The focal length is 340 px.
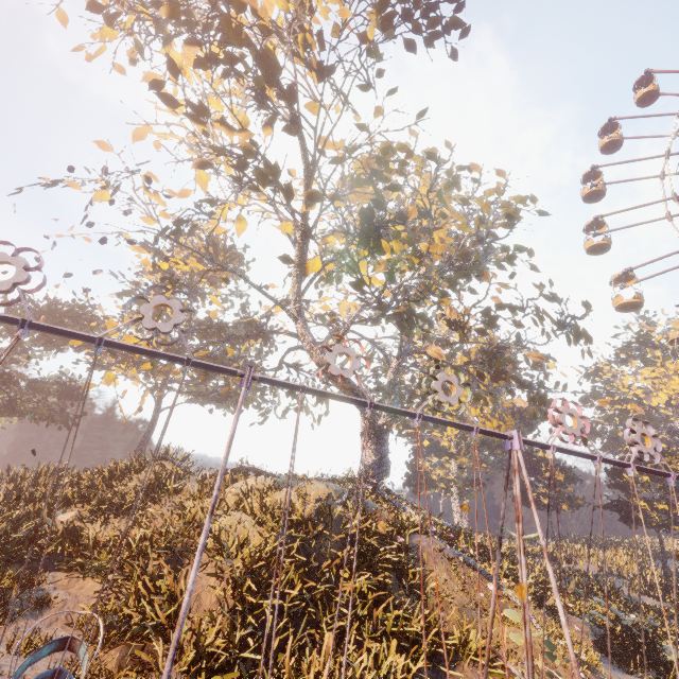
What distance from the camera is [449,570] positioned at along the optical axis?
1362 centimetres

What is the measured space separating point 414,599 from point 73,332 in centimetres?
1323

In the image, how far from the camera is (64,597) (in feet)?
35.6

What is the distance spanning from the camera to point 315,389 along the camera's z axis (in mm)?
6531

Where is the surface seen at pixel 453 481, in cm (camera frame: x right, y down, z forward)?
(1481, 1840, 4409)

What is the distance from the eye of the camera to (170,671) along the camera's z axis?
3.81 metres

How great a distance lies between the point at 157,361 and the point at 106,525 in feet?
27.0

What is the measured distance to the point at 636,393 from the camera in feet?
179

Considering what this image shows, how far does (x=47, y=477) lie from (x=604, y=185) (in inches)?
1784

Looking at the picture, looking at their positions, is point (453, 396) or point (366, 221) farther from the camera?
point (366, 221)

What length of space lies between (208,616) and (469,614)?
30.0ft

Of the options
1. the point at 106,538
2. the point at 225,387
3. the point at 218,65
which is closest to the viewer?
the point at 218,65

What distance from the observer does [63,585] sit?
12250 mm

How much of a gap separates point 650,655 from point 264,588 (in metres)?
18.1

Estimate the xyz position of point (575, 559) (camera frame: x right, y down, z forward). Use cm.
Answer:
(2547, 2375, 3662)

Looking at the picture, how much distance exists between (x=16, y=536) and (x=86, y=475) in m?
5.08

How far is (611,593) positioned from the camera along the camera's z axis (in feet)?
79.3

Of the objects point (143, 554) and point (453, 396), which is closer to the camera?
point (453, 396)

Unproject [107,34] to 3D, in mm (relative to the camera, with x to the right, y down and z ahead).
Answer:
(-9762, -12845, 14297)

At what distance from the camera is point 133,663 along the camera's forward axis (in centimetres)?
862

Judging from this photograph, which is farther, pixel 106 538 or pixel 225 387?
pixel 225 387

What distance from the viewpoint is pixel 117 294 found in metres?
29.8

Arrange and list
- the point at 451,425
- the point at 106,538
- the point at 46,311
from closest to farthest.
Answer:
the point at 451,425 → the point at 106,538 → the point at 46,311
